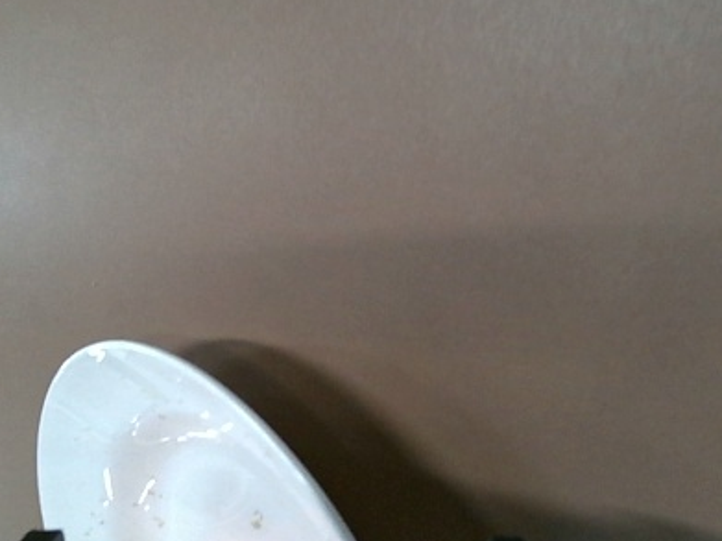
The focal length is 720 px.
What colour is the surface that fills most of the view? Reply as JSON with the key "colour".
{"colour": "brown"}
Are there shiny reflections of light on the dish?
Yes, there are.
How far into the scene is the plate @ <150, 464>, counting from the camera? No need to be exact.
about 28 centimeters
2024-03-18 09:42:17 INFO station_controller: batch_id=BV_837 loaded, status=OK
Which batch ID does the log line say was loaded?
The log line says batch BV_837 was loaded.
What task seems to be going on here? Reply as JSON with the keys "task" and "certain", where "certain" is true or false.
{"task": "possibly handling or clearing away a used dish", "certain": false}
